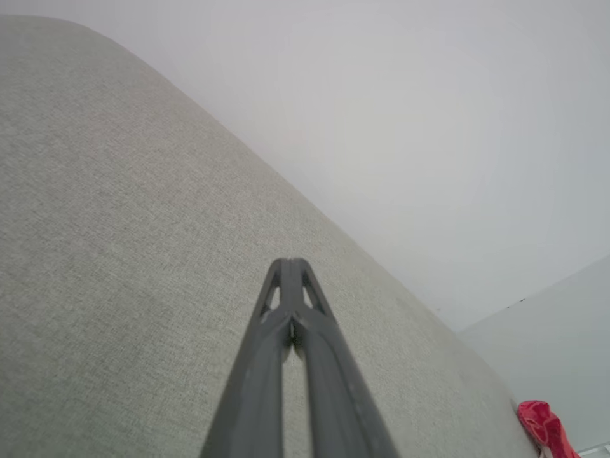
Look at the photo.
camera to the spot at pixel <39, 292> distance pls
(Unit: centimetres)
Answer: 14.7 centimetres
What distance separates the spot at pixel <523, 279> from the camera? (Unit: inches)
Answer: 30.4 inches
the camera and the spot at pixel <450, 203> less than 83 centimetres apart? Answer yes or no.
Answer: yes
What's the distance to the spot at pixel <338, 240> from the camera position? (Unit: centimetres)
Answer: 42.7 centimetres
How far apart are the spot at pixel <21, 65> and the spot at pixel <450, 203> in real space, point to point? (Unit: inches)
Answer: 26.9 inches
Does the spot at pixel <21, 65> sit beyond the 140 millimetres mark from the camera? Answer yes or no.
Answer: yes
